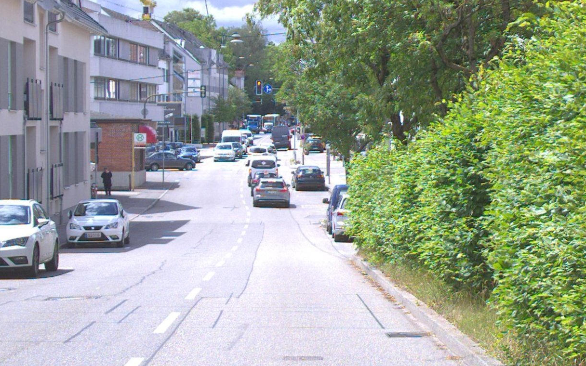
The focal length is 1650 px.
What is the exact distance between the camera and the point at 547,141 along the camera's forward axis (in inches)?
456

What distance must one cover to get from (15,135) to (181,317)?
30121mm

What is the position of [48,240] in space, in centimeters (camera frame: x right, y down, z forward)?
(-455, 106, 3087)

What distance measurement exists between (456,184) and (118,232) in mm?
29891

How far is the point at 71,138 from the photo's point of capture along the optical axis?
62.5 m

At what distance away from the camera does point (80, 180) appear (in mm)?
65412

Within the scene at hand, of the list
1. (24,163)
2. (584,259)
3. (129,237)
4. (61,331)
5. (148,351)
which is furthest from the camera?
(24,163)

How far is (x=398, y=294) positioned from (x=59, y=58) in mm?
35286

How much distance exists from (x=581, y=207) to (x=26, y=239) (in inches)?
856

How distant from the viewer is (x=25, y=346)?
16.5m

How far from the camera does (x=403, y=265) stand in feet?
97.6

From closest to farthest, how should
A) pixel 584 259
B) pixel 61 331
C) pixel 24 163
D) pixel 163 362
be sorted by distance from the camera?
pixel 584 259
pixel 163 362
pixel 61 331
pixel 24 163

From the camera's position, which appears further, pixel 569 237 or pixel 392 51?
pixel 392 51

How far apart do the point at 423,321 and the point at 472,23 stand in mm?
5121

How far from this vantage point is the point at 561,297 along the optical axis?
11.0 m

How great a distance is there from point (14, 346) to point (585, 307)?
8556mm

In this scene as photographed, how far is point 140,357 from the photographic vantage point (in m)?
15.6

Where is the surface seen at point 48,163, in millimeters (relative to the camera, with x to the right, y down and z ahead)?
(-8379, -663, 56839)

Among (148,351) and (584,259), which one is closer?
(584,259)

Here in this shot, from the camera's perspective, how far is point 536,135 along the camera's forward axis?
37.3 feet

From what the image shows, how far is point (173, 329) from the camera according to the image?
18700 millimetres

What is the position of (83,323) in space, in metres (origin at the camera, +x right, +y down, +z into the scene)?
(-2.45, 1.63, 19.26)

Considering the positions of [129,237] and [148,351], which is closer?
[148,351]
